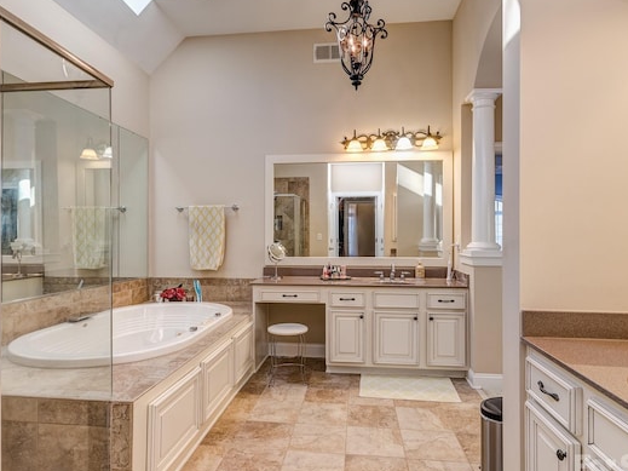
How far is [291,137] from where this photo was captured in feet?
13.5

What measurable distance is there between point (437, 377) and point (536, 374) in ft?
7.34

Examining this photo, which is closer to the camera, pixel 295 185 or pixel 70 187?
pixel 70 187

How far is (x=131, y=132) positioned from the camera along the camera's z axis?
12.8 ft

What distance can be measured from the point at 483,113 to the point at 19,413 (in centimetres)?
371

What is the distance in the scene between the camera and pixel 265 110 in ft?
13.5

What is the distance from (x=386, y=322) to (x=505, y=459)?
1.80 metres

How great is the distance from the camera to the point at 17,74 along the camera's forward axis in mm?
1680

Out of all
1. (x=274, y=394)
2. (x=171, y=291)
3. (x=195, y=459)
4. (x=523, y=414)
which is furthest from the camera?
(x=171, y=291)

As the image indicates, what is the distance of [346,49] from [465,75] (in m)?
1.78

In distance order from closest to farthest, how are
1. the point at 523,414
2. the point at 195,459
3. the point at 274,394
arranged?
the point at 523,414, the point at 195,459, the point at 274,394

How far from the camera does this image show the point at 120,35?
11.5 ft

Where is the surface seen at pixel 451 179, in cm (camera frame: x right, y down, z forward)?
(142, -57, 392)

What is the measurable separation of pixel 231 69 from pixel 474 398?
4.00 meters

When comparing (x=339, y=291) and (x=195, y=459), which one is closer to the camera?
(x=195, y=459)

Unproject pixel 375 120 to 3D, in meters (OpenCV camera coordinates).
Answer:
(0.65, -1.22, 4.01)

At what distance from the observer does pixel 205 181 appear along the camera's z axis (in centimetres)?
420

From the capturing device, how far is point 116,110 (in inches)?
144

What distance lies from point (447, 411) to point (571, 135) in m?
2.18

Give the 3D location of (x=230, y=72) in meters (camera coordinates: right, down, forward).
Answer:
(-0.92, -1.80, 4.16)

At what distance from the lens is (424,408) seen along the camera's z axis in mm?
2907

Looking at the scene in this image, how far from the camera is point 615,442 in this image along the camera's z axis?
105cm

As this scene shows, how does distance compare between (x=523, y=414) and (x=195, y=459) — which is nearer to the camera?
(x=523, y=414)
